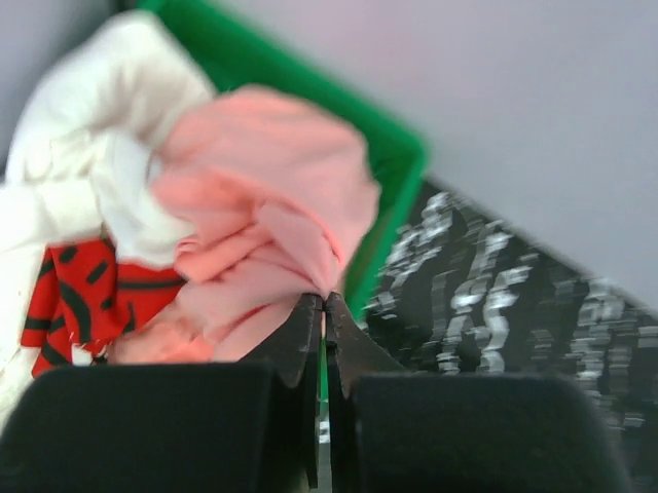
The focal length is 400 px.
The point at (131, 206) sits 23.8 cm from the camera.
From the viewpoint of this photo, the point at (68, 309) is 22.9 cm away.
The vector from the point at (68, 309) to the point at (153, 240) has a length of 6.4 cm.
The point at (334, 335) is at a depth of 9.8 cm.
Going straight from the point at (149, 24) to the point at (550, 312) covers 45.8 cm.
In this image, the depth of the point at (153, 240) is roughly 22.9 cm.
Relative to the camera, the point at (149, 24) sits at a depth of 27.7 cm.
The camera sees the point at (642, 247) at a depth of 36.9 cm.
